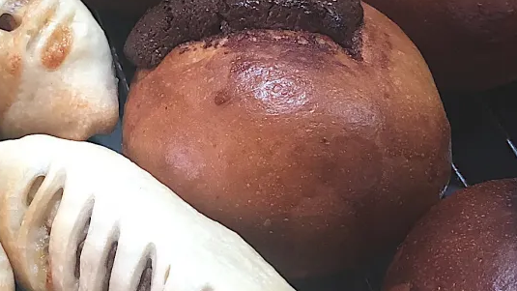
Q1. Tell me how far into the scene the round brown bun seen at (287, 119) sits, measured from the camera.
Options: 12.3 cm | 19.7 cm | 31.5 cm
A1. 31.5 cm

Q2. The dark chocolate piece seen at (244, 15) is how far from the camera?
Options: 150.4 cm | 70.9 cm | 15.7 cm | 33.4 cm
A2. 33.4 cm

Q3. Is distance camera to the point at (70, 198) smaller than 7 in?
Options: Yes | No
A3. No

